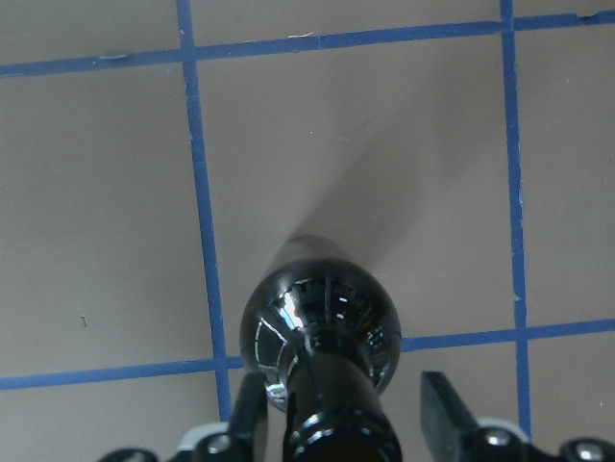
By my estimate, pixel (98, 430) is three hundred fifty-five millimetres from the camera.
By my estimate, pixel (500, 383) is three hundred fifty-nine millimetres from the camera.
By my estimate, pixel (340, 157) is three hundred forty-one millimetres from the camera.
By my estimate, pixel (233, 68) is three hundred thirty-four millimetres from the camera.
By my estimate, pixel (73, 149) is three hundred thirty-six millimetres from the camera.
By my estimate, pixel (293, 285) is one hundred ninety-two millimetres from the camera.
In camera coordinates, pixel (50, 165) has a depth of three hundred thirty-seven millimetres.
